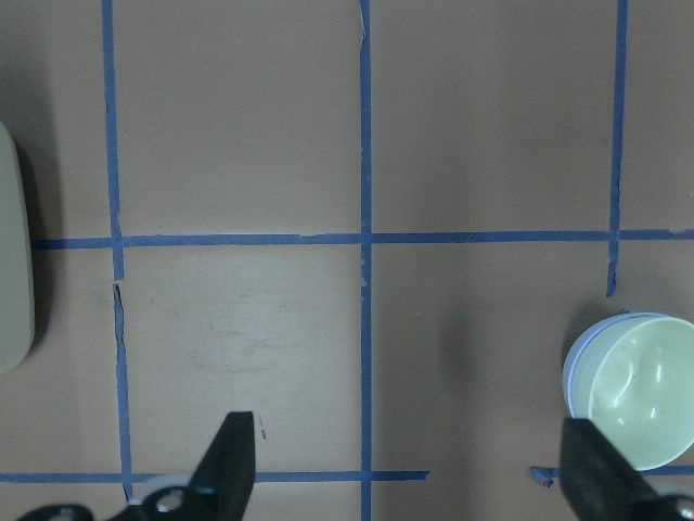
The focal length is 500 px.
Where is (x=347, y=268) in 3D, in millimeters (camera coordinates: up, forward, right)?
(-6, 489, -2)

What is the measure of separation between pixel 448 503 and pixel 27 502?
430 mm

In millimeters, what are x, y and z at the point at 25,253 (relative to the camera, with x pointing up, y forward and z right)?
(8, 462, -298)

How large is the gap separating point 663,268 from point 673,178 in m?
0.09

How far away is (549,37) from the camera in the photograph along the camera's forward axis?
470mm

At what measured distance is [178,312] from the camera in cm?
49.3

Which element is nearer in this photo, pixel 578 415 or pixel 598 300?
pixel 578 415

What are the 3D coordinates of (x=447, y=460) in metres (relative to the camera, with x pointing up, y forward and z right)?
(-0.199, 0.506, 0.098)

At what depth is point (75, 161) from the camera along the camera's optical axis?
48.1 cm

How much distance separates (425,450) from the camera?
505 millimetres

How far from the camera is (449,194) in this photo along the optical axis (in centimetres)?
48.3

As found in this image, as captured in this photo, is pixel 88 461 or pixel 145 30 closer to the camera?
pixel 145 30

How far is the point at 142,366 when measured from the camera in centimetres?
49.8

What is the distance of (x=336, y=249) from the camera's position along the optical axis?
0.49 metres

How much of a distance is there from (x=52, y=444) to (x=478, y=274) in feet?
1.51

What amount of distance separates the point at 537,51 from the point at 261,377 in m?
0.41

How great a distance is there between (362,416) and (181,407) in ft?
0.59

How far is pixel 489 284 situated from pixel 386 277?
10.1 centimetres

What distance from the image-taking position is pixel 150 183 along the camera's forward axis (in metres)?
0.48

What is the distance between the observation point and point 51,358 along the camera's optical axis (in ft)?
1.63
